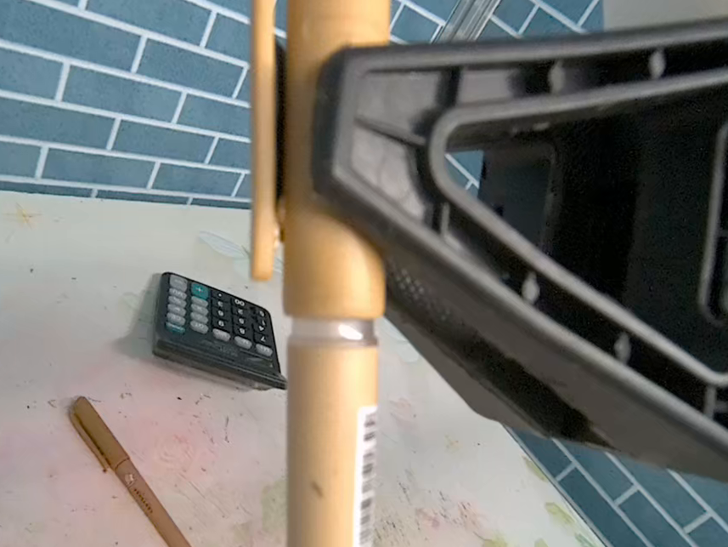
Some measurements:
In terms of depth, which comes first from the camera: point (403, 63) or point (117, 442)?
point (403, 63)
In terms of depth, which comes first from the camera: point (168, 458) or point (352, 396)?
point (352, 396)
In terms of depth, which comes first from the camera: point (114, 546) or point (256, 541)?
point (114, 546)
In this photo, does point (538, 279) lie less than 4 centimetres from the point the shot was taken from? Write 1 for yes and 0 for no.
0
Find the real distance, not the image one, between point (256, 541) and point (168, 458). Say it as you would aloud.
nine centimetres
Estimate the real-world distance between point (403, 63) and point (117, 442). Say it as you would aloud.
thirty-nine centimetres
